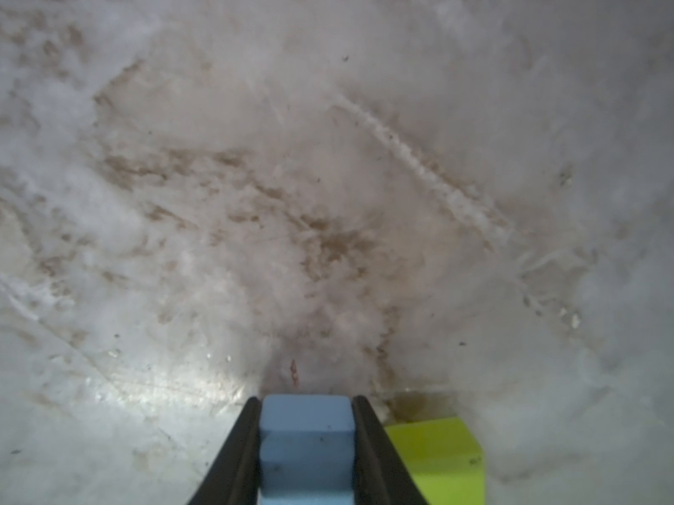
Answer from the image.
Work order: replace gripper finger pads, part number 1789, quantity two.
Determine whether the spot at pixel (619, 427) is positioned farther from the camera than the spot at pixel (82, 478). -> Yes.
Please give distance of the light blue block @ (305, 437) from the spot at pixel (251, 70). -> About 10.0 centimetres.
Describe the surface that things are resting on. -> It is a pale greyish-white surface with brown stains, scuffs and scratches.
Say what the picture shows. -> The picture shows a dark gripper around a light blue block, beside a yellow-green block on a stained, pale surface.
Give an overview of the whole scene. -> A light blue block sits between the dark fingers of a gripper at the bottom edge of the view, with a yellow-green block just to its right. The rest of the view is a worn, pale surface marked with brown stains and a long whitish scrape.
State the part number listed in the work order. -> Part number 1789
